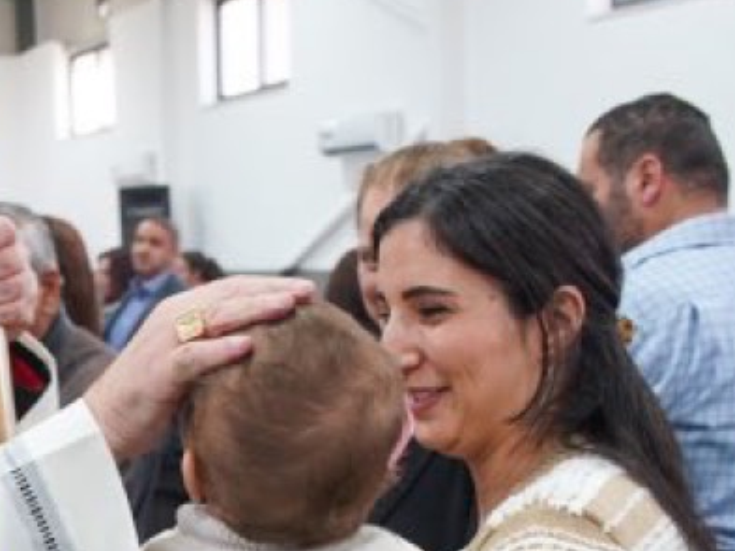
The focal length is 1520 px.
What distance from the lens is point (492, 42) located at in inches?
412

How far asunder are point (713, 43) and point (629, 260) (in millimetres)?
5375

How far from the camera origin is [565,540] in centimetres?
138

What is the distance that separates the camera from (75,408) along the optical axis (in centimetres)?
137

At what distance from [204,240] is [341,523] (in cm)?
1383

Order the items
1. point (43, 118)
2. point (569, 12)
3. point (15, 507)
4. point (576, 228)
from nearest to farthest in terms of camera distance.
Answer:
point (15, 507) → point (576, 228) → point (569, 12) → point (43, 118)

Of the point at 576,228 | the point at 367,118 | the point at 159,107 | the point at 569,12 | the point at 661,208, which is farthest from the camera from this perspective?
the point at 159,107

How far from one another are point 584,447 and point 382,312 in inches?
40.9

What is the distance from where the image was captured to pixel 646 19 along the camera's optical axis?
9.02 meters

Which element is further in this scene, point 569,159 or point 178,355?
point 569,159

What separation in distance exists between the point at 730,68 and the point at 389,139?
3312 millimetres

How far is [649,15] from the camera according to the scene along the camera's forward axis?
8.98 metres

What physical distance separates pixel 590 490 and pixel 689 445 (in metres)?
1.73

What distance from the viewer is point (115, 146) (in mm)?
16670

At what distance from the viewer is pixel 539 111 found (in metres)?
9.97

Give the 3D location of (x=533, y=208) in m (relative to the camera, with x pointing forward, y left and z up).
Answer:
(1.55, -0.16, 0.07)

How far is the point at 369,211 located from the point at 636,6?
679 centimetres

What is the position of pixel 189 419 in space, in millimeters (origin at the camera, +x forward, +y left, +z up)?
(1348, 159, -129)

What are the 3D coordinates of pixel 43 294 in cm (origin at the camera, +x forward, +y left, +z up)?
(342, 74, -4)

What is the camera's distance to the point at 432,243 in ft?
5.06

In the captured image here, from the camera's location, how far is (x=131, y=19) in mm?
15743

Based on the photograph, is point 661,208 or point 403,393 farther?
point 661,208
